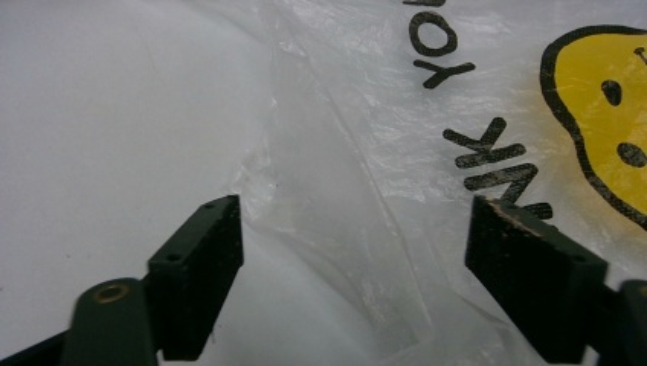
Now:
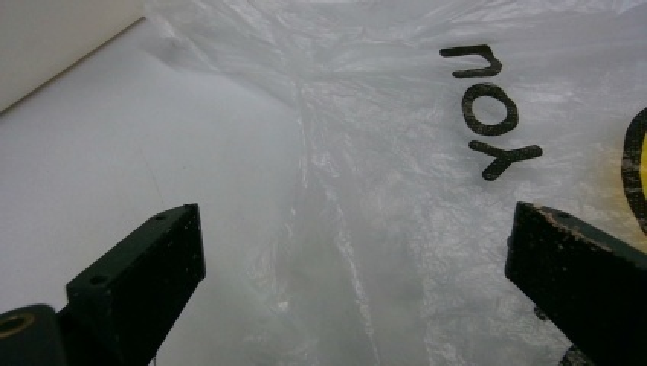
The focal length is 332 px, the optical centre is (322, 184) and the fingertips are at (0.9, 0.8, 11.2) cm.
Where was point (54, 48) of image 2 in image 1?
out of view
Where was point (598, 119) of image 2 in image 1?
[522, 44]
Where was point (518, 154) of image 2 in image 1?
[454, 70]
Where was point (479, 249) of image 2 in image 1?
[419, 140]
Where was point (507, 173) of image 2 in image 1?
[444, 83]
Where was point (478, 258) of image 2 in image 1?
[418, 146]
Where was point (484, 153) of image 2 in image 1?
[426, 69]
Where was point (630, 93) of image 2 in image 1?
[549, 26]
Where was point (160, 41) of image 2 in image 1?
out of view
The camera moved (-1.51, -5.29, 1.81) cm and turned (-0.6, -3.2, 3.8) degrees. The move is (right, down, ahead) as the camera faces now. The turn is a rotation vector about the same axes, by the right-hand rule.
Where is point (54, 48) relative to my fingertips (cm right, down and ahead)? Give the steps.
In image 1: out of view, so can't triangulate
Estimated depth ≈ 18.7 cm
Right of the camera ≈ -15.3 cm
Down from the camera ≈ -7.8 cm
Offset = (right, down, depth) - fingertips = (-15.3, -7.8, 18.7) - (0.9, 0.8, 11.2) = (-16.2, -8.6, 7.5) cm
Is that point where the fingertips would close? no
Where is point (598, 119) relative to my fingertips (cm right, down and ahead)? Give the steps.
In image 1: (522, 44)
Lens distortion: small
With the camera's turn undone = (522, 44) rotated by (0.6, 3.2, -3.8) degrees = (539, 21)
Parallax in y = 21 - 119 = -98 px
Pixels from centre = 21 - 184 = -163 px
Depth = (focal length · move down - pixels from centre · move ahead) / parallax = (332 · (-5.29) - (-163) · 1.81) / (-98) = (-1756.28 - (-295.03)) / (-98) = -1461.25 / (-98) = 14.9 cm
Right of the camera = (x - centre x) · depth / focal length = (598 - 322) · 14.9 / 332 = 12.4 cm
Down from the camera = (y - centre y) · depth / focal length = (119 - 184) · 14.9 / 332 = -2.9 cm
Offset = (right, down, depth) - fingertips = (12.4, -2.9, 14.9) - (0.9, 0.8, 11.2) = (11.5, -3.7, 3.7) cm
Is that point where the fingertips would close? no
